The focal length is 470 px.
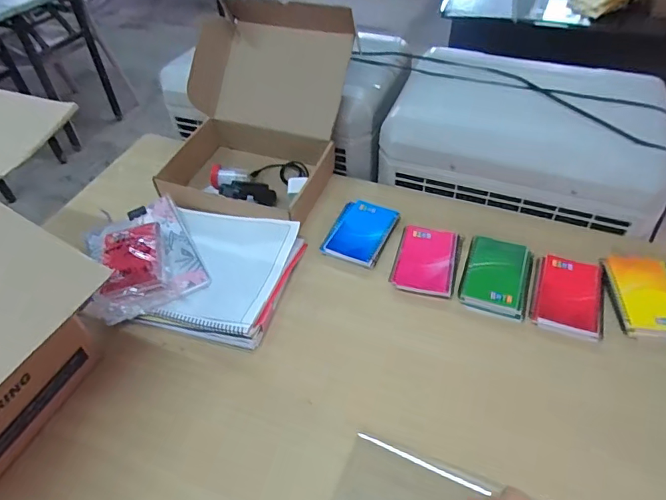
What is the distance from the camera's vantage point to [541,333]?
0.70 meters

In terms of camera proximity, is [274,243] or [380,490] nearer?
[380,490]

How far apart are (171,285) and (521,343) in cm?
53.6

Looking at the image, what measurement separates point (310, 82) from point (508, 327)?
0.71 meters

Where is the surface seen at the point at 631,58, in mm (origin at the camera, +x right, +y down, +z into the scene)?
(1335, -854, 2122)

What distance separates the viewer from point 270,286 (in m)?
0.74

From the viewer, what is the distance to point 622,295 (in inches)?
27.63

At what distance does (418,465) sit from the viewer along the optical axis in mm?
569

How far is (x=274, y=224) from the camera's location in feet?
2.69

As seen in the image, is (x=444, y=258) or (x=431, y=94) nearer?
(x=444, y=258)

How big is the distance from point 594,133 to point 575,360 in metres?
0.40

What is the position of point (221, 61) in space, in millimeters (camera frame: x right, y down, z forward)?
(-236, -397, 1000)

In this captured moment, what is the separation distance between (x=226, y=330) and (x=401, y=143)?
46.5 cm

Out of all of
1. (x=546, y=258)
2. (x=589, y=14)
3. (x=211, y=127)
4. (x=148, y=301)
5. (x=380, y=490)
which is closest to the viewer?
(x=380, y=490)

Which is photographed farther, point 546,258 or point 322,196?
point 322,196

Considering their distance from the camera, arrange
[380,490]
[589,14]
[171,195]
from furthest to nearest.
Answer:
1. [589,14]
2. [171,195]
3. [380,490]

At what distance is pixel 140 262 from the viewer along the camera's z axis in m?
0.71

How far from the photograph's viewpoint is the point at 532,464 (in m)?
0.67

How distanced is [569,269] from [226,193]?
58.5 centimetres

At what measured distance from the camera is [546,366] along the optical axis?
2.282 feet

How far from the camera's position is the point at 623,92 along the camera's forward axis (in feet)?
2.99

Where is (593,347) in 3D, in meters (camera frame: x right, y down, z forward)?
(0.379, 0.142, 0.690)

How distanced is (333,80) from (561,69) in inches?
19.73
